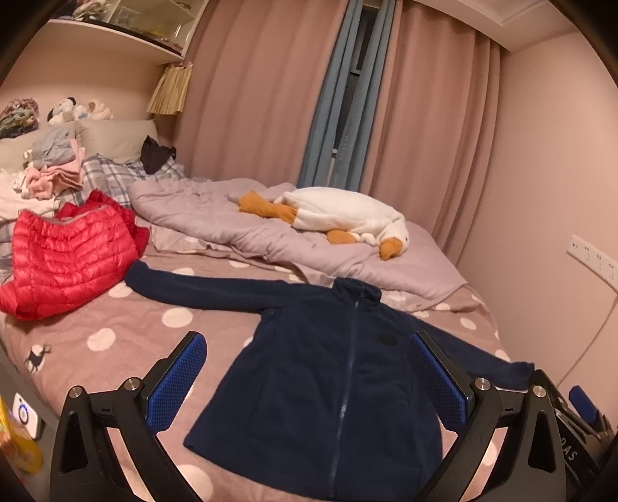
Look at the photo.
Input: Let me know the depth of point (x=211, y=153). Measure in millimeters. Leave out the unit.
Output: 1449
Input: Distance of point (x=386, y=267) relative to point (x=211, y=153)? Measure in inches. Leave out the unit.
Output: 54.9
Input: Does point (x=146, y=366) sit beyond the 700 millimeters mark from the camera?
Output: no
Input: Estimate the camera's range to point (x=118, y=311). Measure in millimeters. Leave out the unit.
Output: 411
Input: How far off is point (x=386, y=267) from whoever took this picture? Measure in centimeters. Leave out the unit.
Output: 81.5
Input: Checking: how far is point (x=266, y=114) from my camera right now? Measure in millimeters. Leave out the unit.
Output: 1319
